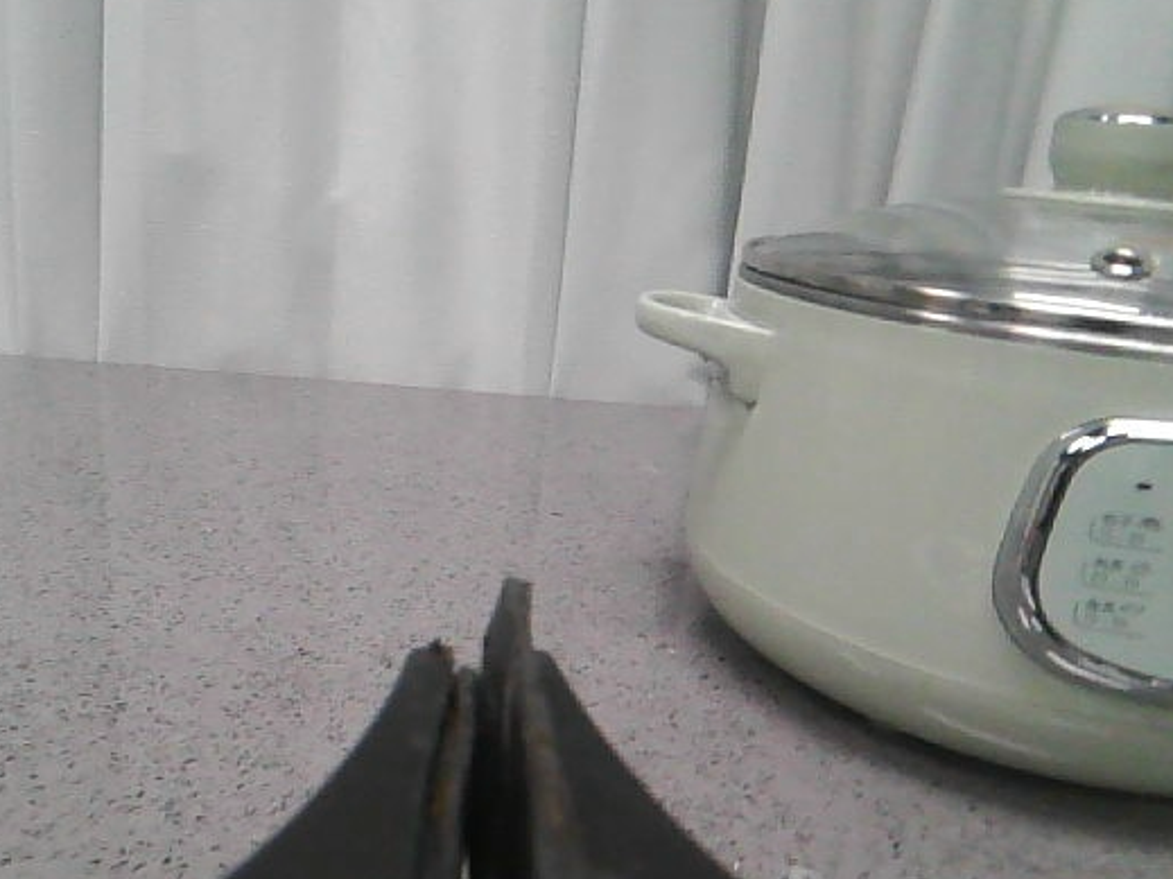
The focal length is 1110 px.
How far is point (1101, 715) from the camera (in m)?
0.301
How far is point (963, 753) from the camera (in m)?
0.348
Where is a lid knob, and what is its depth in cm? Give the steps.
Pixel: (1110, 148)
Opposite edges: (1122, 193), (1131, 107)
Size in pixels = √((1131 - 1122)² + (193 - 107)²) = 86 px
True size ≈ 2.7 cm
Distance from the camera = focal length × true size / size in pixels = 1110 × 2.7 / 86 = 34.8 cm
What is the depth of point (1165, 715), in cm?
29.6
